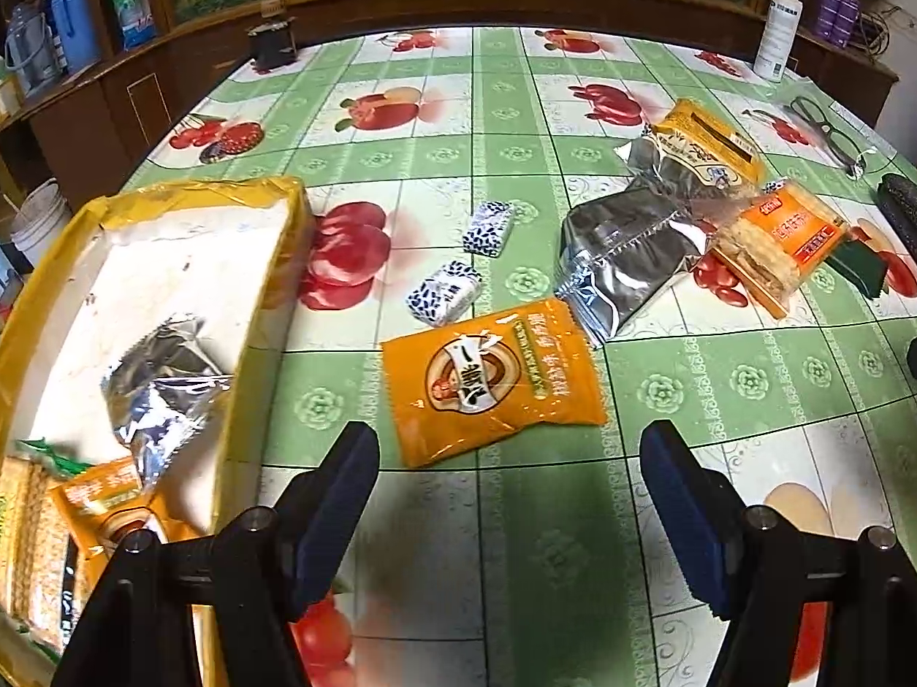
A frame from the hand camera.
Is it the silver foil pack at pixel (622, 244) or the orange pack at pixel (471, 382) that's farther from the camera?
The silver foil pack

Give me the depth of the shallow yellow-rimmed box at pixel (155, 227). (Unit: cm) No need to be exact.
Roughly 23 cm

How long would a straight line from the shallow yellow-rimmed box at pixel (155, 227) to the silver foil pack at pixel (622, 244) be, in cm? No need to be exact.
Roughly 29 cm

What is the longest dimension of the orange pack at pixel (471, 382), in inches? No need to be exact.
Roughly 3 in

